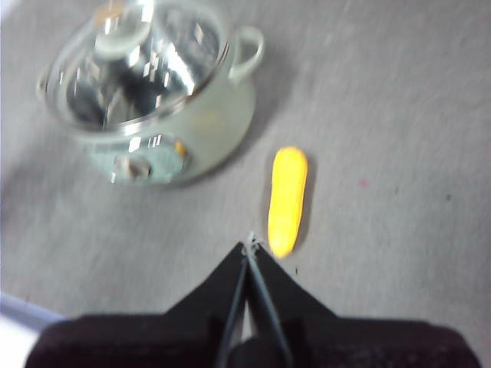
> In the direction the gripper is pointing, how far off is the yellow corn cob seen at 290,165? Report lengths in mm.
273 millimeters.
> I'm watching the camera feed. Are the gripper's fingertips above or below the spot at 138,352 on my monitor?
In the image, the gripper's fingertips are above the spot at 138,352.
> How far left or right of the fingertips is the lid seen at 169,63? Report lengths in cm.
From here, 11.1 centimeters left.
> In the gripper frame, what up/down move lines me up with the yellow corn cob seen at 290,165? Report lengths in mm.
Shift 56 millimeters down.
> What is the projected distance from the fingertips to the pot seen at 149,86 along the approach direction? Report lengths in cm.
About 39.2 centimeters along the axis.
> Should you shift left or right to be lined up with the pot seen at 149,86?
It's left for the pot seen at 149,86.
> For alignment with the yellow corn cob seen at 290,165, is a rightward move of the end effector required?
Yep.
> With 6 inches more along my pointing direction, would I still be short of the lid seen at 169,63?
Yep.
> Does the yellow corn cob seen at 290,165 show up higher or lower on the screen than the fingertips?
In the camera image, the yellow corn cob seen at 290,165 appears higher than the fingertips.
